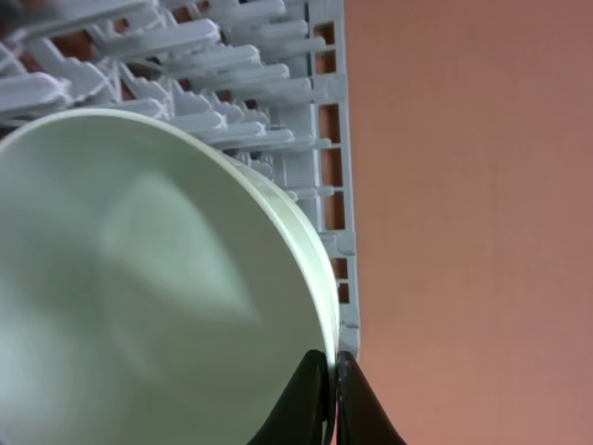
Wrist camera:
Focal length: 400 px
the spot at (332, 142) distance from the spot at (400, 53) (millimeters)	130
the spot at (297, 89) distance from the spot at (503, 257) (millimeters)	304
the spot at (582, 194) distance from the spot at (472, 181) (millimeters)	112
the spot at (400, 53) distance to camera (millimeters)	459
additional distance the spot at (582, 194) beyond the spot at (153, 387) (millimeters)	247
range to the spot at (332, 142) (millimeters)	486
